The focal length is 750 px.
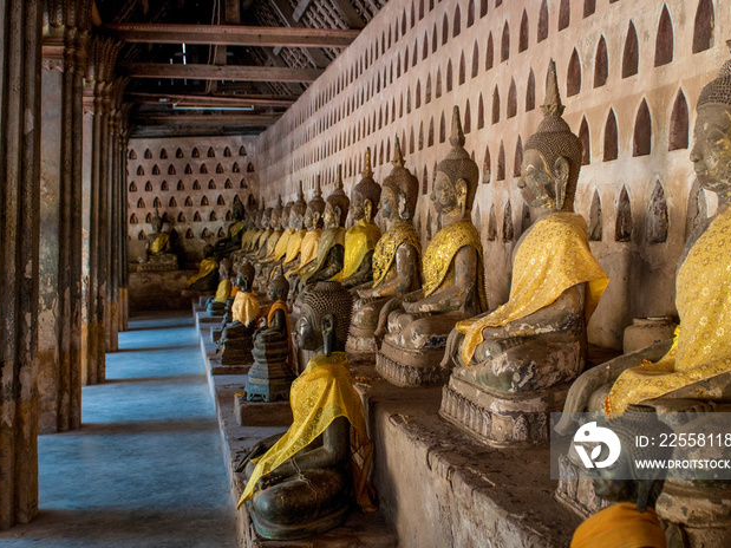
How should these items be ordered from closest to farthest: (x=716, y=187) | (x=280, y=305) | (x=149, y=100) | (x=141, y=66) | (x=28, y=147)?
(x=716, y=187), (x=28, y=147), (x=280, y=305), (x=141, y=66), (x=149, y=100)

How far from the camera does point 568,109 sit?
5707 millimetres

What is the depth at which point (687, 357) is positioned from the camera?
2.84 meters

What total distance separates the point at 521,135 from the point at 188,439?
4.21 metres

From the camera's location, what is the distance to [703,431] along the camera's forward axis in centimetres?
242

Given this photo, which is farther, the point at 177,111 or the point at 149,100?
the point at 177,111

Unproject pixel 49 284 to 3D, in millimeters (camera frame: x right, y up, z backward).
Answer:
(-3069, -97, -7258)

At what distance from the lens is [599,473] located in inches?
80.3

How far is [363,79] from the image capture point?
39.6 feet

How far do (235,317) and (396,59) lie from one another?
13.8 feet

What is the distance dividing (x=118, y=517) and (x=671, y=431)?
13.3 ft

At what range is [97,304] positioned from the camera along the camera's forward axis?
10647 millimetres

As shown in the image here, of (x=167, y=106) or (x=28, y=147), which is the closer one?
(x=28, y=147)

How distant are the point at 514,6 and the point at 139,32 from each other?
775 centimetres

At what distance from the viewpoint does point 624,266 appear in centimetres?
503

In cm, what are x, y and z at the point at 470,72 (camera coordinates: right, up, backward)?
(107, 205, -762)

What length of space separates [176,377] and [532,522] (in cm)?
855

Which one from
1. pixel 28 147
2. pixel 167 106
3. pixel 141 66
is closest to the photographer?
pixel 28 147

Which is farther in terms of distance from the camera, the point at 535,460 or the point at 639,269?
the point at 639,269

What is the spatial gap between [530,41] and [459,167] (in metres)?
1.59

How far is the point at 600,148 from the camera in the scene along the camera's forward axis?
208 inches

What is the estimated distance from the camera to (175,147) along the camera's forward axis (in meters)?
23.3

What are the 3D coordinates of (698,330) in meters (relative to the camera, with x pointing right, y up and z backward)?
(1.26, -0.21, -2.84)
